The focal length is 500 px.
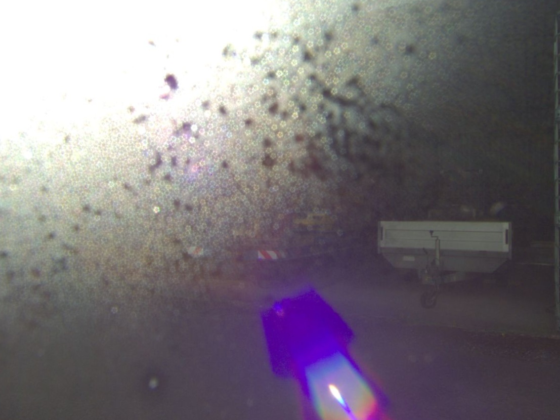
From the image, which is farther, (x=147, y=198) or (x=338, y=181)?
(x=338, y=181)

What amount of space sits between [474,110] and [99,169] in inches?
799

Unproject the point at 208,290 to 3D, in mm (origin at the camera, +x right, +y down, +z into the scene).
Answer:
(-1217, 1313, 8350)

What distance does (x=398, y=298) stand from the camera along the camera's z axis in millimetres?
8011

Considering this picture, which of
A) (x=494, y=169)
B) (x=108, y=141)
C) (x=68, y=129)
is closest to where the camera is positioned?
(x=494, y=169)

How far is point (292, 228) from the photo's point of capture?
912cm

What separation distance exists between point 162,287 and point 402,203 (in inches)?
567

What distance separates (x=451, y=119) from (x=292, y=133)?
6032 millimetres

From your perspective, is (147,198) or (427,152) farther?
(427,152)

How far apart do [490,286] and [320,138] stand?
1305cm

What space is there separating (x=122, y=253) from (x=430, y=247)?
6082 millimetres

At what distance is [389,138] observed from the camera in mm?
20923

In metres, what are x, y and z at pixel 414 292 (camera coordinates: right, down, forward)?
(2.20, 1.32, 8.58)

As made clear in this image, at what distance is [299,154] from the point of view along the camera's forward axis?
2280cm

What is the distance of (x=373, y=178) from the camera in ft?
70.1

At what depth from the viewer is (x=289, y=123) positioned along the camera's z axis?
62.3ft

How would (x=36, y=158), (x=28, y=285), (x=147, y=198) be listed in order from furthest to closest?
(x=36, y=158)
(x=147, y=198)
(x=28, y=285)

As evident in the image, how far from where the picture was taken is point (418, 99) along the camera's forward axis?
15.9 metres

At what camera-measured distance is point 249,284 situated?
9.08 meters

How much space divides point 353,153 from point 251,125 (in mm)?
4852

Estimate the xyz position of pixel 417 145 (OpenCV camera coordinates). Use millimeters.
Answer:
(5449, -2479, 20621)

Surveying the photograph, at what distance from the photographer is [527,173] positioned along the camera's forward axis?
19.0 m
